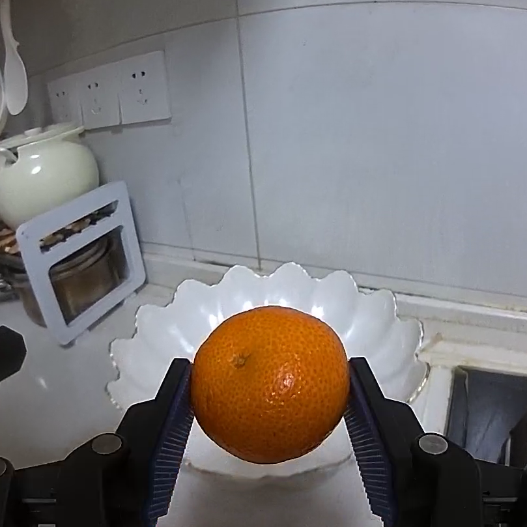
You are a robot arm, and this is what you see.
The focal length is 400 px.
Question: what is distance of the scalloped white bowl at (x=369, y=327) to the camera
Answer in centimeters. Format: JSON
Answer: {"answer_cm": 40.7}

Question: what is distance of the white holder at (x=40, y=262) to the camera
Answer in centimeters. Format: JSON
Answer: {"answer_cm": 40.8}

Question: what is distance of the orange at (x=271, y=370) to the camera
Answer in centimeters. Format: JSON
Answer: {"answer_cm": 9.8}

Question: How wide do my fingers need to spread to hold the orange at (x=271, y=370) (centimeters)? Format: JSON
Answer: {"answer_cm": 4.3}

